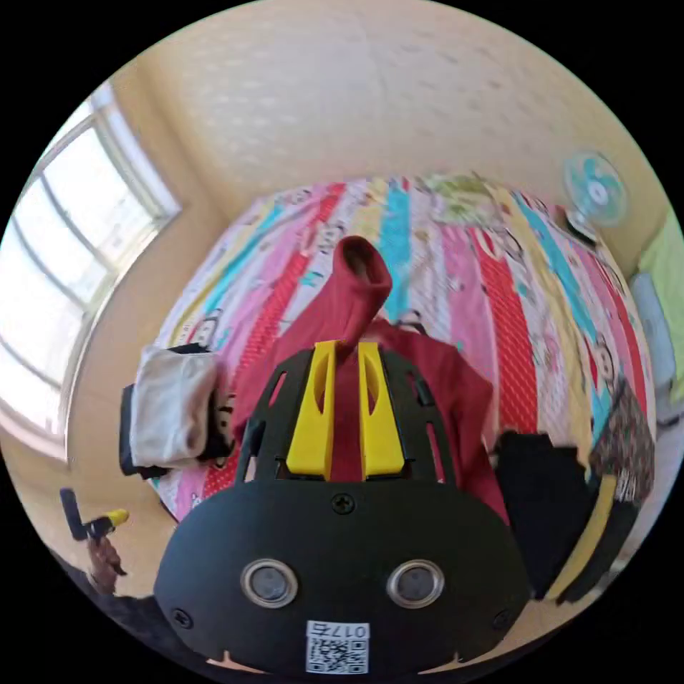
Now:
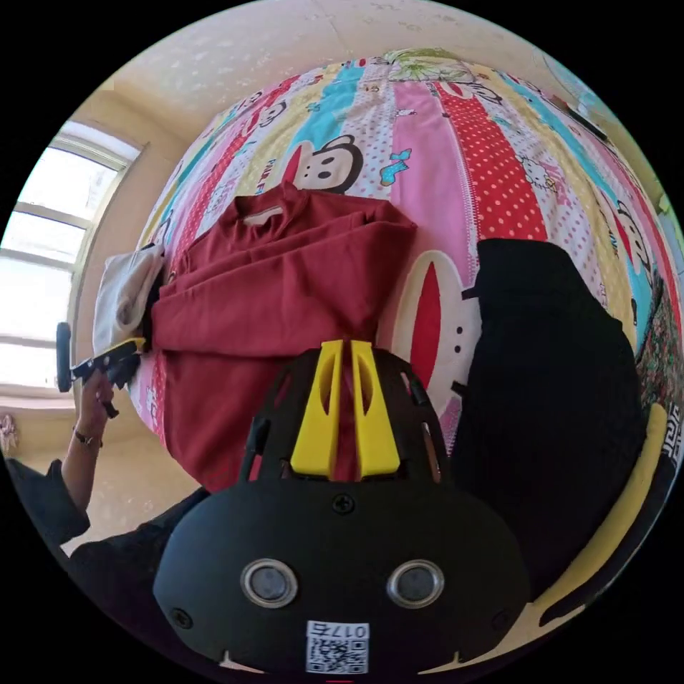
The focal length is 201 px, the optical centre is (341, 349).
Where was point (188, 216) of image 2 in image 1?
[249, 332]
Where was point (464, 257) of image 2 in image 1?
[492, 434]
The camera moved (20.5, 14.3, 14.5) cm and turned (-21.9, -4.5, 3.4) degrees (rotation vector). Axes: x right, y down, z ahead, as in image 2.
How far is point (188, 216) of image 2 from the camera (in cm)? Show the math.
In image 1: (249, 332)
Lens distortion: too large to triangulate
Depth: about 42.9 cm
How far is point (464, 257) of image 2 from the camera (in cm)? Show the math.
In image 1: (492, 434)
Lens distortion: too large to triangulate
Depth: about 20.9 cm
